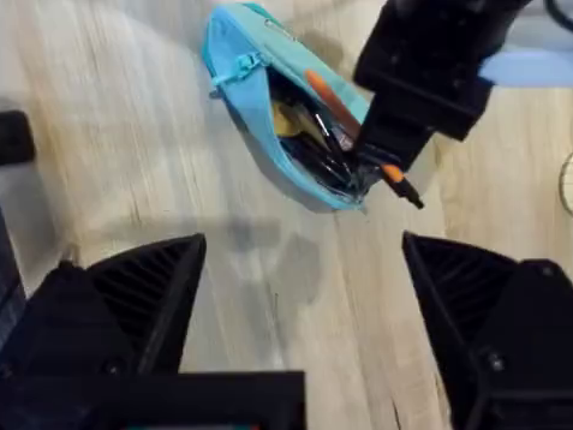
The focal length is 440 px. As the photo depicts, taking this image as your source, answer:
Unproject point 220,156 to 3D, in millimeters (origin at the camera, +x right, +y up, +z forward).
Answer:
(-68, 60, 452)

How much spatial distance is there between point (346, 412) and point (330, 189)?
271 millimetres

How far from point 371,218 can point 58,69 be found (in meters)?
0.35

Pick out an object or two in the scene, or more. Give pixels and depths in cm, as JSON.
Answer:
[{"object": "bag", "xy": [281, 113], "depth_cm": 41.4}]

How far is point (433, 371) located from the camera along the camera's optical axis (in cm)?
53.7

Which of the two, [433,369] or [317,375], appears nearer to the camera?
[317,375]

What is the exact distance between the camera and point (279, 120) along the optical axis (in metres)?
0.41

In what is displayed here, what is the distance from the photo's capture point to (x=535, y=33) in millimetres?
198

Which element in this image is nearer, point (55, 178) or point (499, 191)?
point (55, 178)

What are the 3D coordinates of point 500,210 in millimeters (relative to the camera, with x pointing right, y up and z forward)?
(265, 5, 538)

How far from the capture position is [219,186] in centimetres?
45.5

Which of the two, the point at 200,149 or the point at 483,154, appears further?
the point at 483,154

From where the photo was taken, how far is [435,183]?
51.3 cm

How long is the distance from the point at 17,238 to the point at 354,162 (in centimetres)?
33.0

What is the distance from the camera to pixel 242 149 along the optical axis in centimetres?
45.7

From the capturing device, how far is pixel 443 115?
21.6 centimetres

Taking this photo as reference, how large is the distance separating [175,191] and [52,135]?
0.402 ft

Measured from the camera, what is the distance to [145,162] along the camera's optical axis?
43.6cm
